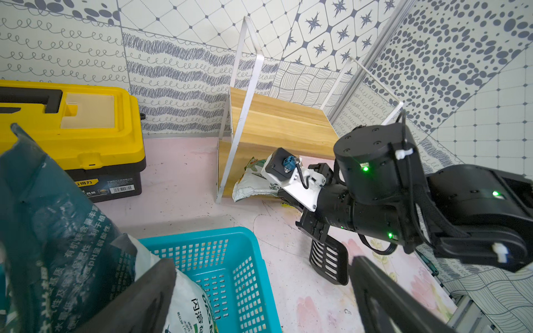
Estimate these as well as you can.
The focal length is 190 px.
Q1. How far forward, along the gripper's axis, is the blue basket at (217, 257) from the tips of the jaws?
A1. 19.2 cm.

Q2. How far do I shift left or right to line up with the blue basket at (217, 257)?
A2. Left: 9.1 cm.

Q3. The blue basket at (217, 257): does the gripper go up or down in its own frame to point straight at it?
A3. Down.

